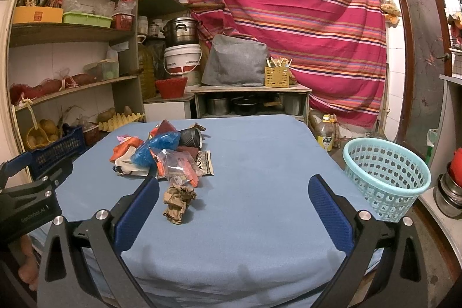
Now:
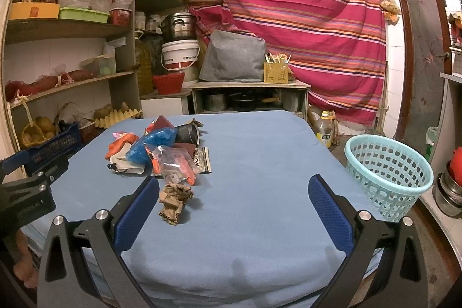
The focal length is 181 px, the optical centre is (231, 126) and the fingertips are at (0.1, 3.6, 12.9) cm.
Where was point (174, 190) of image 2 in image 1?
[178, 191]
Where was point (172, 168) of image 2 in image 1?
[175, 171]
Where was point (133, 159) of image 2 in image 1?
[138, 162]
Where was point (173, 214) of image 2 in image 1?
[177, 214]
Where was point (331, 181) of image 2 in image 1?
[331, 181]
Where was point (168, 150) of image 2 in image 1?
[172, 153]
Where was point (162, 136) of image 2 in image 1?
[166, 140]
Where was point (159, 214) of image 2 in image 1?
[163, 214]
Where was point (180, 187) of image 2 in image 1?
[184, 189]
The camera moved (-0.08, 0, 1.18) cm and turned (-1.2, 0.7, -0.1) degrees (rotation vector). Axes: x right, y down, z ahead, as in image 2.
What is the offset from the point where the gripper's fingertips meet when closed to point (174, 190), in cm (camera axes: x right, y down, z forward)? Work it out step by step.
In image 1: (178, 191)
Lens distortion: small
With the camera's turn undone = (178, 191) rotated by (1.2, -0.7, 0.1) degrees = (176, 187)
Parallax in y = 187 - 190 = -3 px, too small to triangulate
Estimated depth ~ 24.6 cm
Right of the camera ~ -8.5 cm
Down from the camera ~ 9.3 cm
From the fingertips = (right, down, depth) - fingertips = (-8.5, 9.3, 24.6) - (0.1, 3.6, 12.9) = (-8.6, 5.7, 11.7) cm
Between the fingers? no
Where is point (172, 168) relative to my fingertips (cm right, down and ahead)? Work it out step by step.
In image 1: (175, 171)
Lens distortion: small
With the camera's turn undone = (175, 171) rotated by (1.2, -0.7, 0.1) degrees = (173, 167)
Parallax in x = 173 - 172 = 1 px, too small to triangulate
Estimated depth ~ 27.7 cm
Right of the camera ~ -9.7 cm
Down from the camera ~ 6.8 cm
From the fingertips = (right, down, depth) - fingertips = (-9.7, 6.8, 27.7) - (0.1, 3.6, 12.9) = (-9.8, 3.2, 14.8) cm
Between the fingers? no
